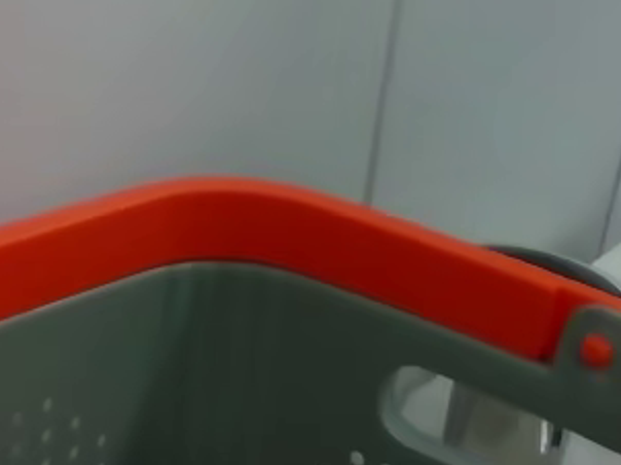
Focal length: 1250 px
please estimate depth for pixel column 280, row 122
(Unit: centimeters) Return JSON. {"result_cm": 46}
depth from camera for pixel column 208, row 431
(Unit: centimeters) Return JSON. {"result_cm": 39}
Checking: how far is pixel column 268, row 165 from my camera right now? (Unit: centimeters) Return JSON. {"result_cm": 46}
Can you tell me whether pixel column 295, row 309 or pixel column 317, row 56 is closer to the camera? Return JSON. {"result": "pixel column 295, row 309"}
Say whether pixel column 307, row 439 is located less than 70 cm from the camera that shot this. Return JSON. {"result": true}
